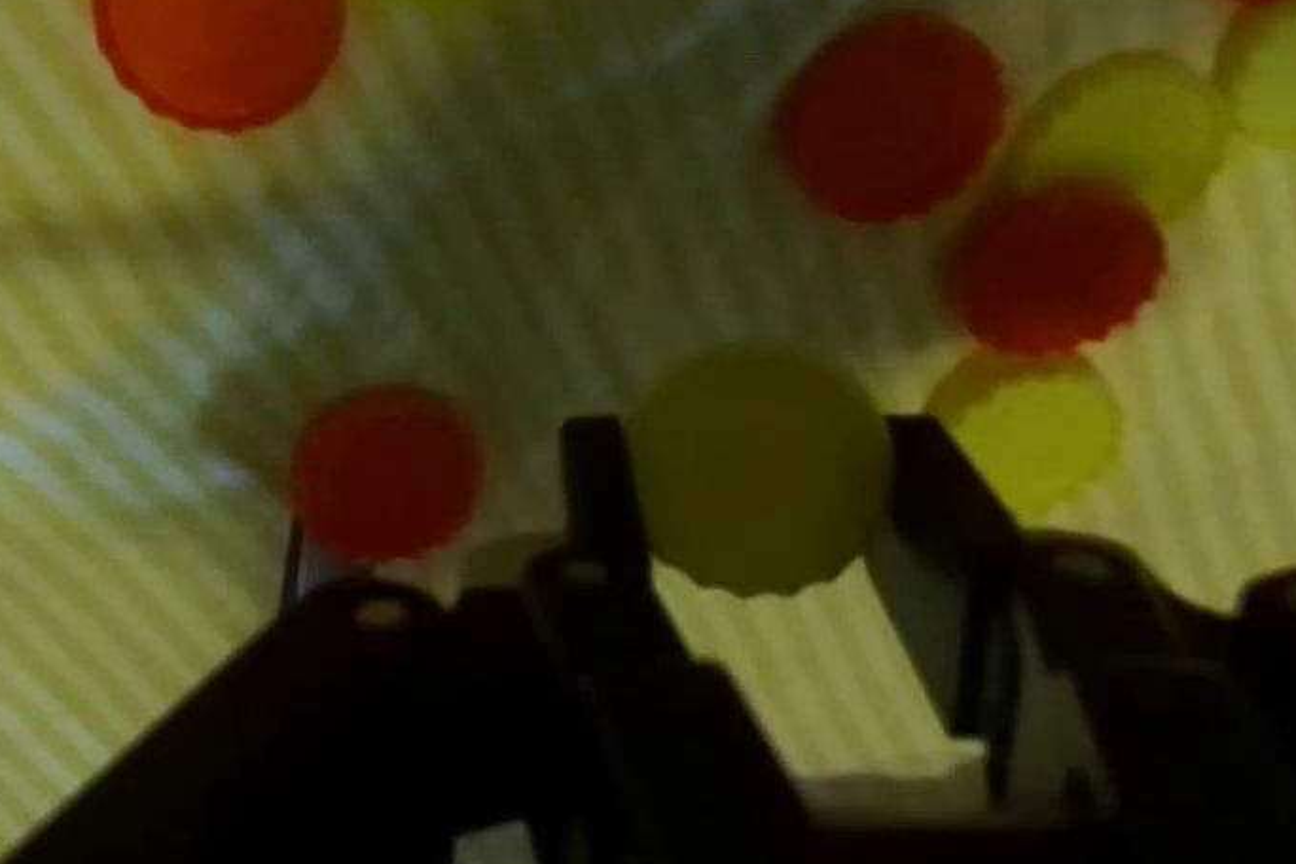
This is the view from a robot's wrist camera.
range to the red chip near (893,108): 19.8 cm
width of the red chip near (893,108): 3.2 cm
